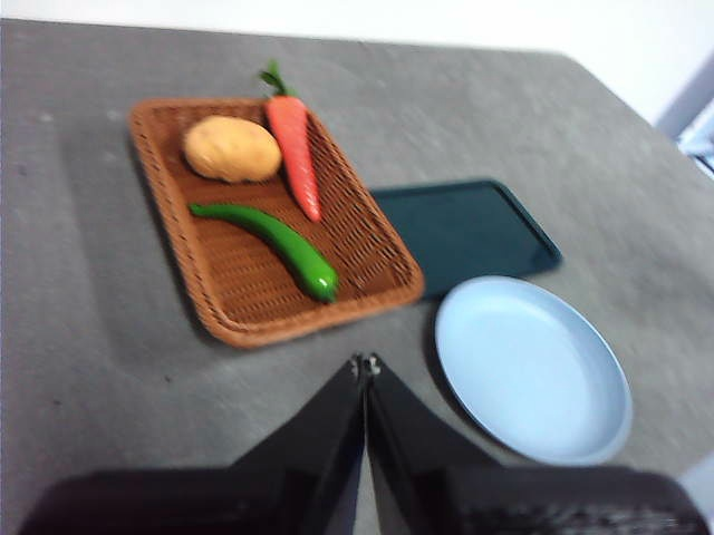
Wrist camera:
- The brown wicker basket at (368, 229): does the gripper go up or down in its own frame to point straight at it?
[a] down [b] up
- a
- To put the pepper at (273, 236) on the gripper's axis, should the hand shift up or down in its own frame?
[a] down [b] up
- a
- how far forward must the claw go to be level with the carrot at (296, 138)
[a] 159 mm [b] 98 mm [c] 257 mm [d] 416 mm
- d
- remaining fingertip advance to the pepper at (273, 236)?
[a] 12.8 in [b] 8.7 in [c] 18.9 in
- a
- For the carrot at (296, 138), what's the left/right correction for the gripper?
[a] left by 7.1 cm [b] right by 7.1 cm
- a
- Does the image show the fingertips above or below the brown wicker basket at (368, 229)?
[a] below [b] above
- a
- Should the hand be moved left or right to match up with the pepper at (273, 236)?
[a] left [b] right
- a
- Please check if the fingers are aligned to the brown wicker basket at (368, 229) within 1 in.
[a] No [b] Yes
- a
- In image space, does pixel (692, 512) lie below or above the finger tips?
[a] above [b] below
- b
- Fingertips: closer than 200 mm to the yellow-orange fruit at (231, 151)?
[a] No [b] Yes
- a
